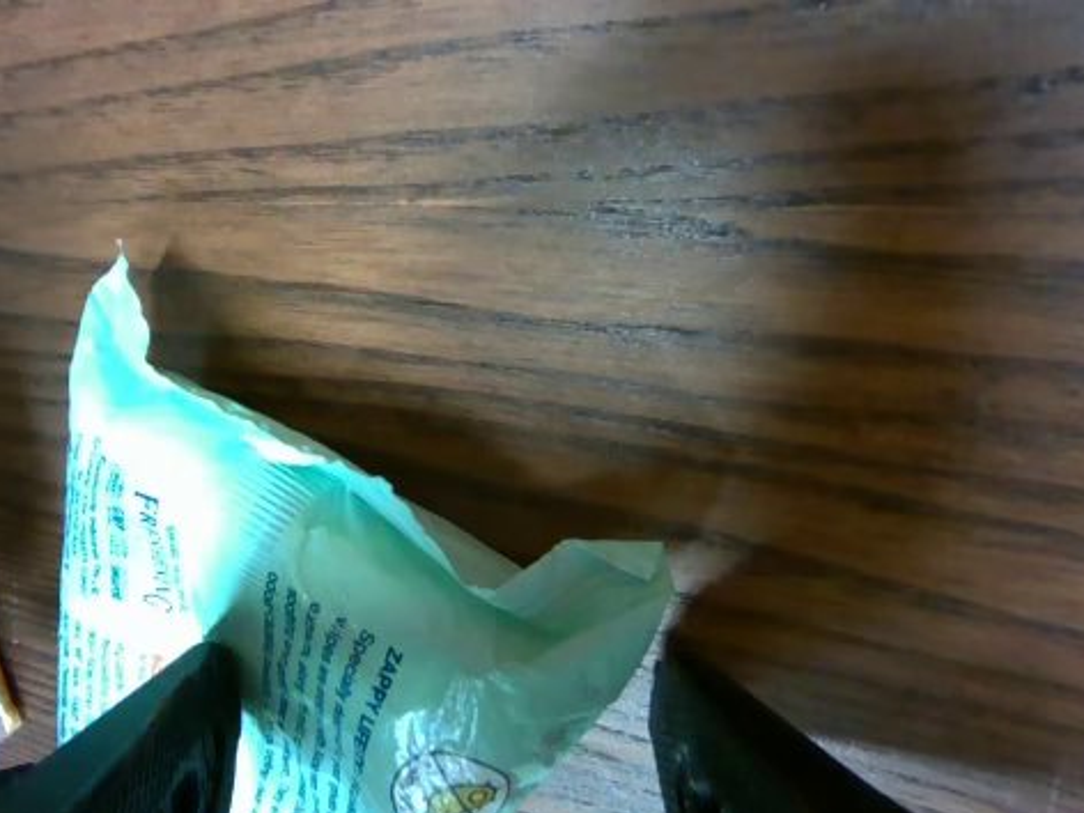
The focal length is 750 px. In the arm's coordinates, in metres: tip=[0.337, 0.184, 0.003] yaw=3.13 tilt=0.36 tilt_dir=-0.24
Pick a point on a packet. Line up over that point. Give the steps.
Packet: pixel (320, 600)
Where the gripper would land: (451, 683)
Offset right in the picture ≈ -0.010 m
Offset up in the picture ≈ 0.018 m
Picture right, in the arm's axes = (cos(yaw), sin(yaw)) = (cos(3.13), sin(3.13)) = (-1.000, 0.012)
Picture up, in the arm's axes = (-sin(yaw), cos(yaw)) = (-0.012, -1.000)
Move = offset right × picture right + offset up × picture up = -0.010 × (-1.000, 0.012) + 0.018 × (-0.012, -1.000) = (0.010, -0.018) m
Target = tip + move = (0.337, 0.184) + (0.010, -0.018) = (0.347, 0.166) m
Distance to move = √(0.010² + (-0.018)²) = 0.021 m
Lined up before moving (within 0.02 m)? 0.021 ≥ 0.02, so no
